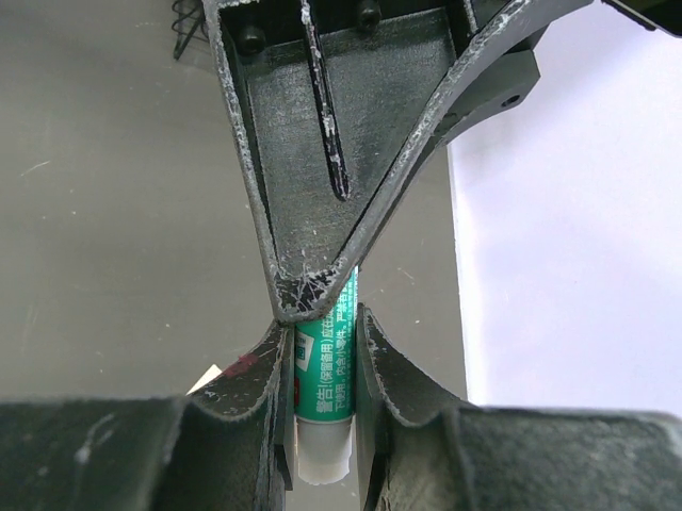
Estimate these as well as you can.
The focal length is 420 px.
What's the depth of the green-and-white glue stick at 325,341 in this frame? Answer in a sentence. Along the camera's viewing axis, the green-and-white glue stick at 325,341 is 12.2 cm out.
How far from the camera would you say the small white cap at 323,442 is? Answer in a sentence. The image puts the small white cap at 323,442 at a depth of 12.5 cm.
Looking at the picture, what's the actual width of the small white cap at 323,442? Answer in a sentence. The width of the small white cap at 323,442 is 1.7 cm.
